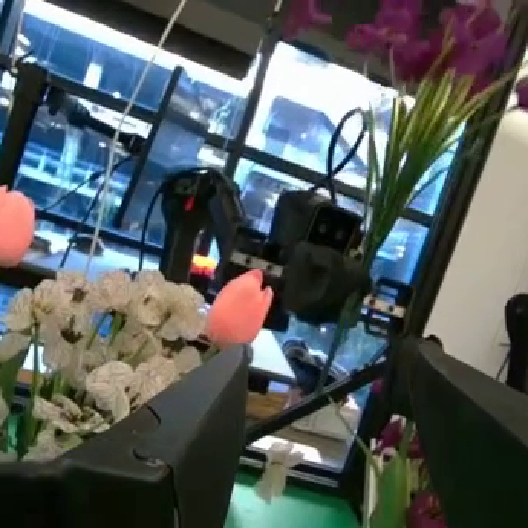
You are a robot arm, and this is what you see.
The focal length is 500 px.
To separate the pink flower at pixel 2,222 from the gripper, is it good advice to move the pink flower at pixel 2,222 toward the camera image's left?
a: yes
b: no

a

To tow the pink flower at pixel 2,222 closer to the centre of the photo, which side of it should the rope be tied to, right or left?
a: right
b: left

a

